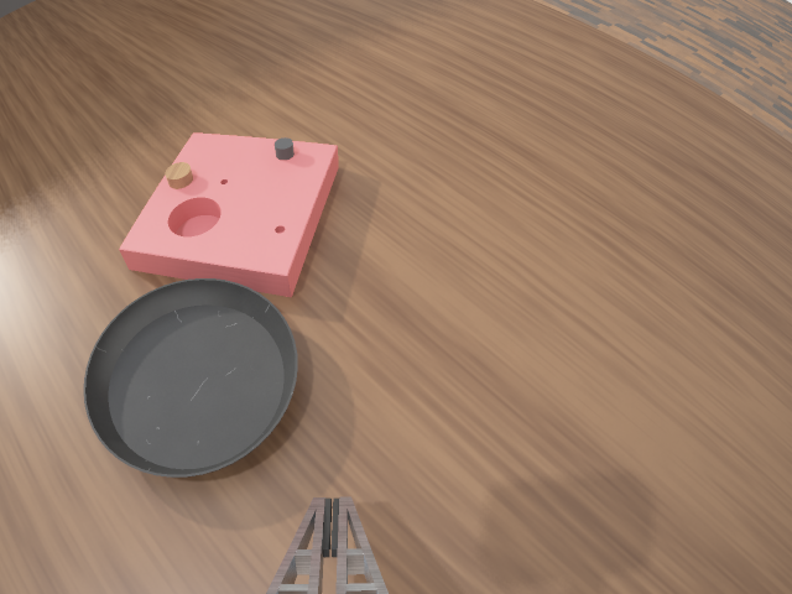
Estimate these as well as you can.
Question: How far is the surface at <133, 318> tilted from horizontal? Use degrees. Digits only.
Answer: 61

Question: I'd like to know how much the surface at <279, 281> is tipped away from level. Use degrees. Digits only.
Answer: 90

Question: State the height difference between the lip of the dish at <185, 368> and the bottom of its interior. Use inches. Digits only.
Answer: 0.5

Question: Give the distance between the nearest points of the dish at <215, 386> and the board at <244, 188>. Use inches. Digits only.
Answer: 0.3

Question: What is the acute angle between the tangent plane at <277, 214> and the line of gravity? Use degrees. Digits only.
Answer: 90

